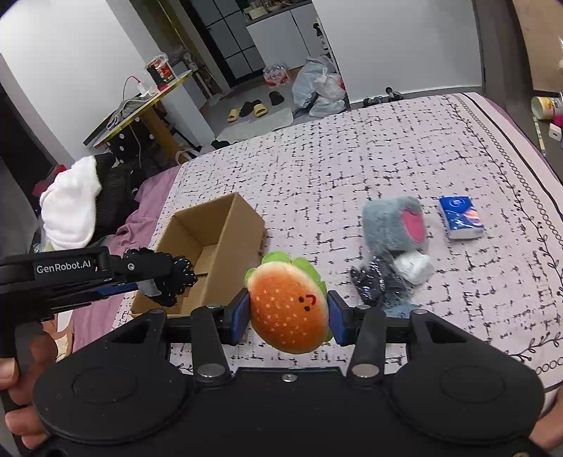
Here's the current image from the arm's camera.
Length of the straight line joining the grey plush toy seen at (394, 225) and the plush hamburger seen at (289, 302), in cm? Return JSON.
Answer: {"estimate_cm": 20}
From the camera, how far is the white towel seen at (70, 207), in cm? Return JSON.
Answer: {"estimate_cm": 65}
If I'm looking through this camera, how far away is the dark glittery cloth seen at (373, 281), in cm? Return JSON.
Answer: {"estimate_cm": 28}
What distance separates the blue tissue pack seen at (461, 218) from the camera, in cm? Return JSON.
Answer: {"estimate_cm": 29}
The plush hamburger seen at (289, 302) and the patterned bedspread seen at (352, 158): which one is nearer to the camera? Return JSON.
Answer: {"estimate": "plush hamburger"}
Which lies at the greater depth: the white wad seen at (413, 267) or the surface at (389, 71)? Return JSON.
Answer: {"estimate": "surface at (389, 71)"}
